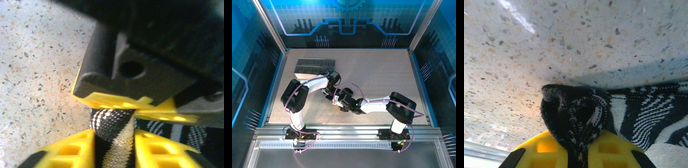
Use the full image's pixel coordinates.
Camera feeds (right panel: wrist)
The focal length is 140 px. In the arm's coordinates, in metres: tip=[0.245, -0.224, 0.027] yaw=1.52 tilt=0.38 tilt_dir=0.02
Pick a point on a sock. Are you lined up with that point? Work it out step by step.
Sock: at (579, 112)
Spot straight below the gripper: (577, 108)
Gap right in the picture ≈ 0.002 m
Gap up in the picture ≈ 0.022 m (as if seen from straight overhead; perspective puts the point's pixel below the landing spot)
Picture right, in the arm's axes = (cos(yaw), sin(yaw)) = (cos(1.52), sin(1.52)) = (0.051, 0.999)
Picture up, in the arm's axes = (-sin(yaw), cos(yaw)) = (-0.999, 0.051)
Move = gap right × picture right + gap up × picture up = 0.002 × (0.051, 0.999) + 0.022 × (-0.999, 0.051) = (-0.022, 0.003) m
Target = tip + move = (0.245, -0.224) + (-0.022, 0.003) = (0.223, -0.221) m
Length of the move = √((-0.022)² + 0.003²) = 0.022 m
Lined up (within 0.02 m)? 0.022 ≥ 0.02, so no
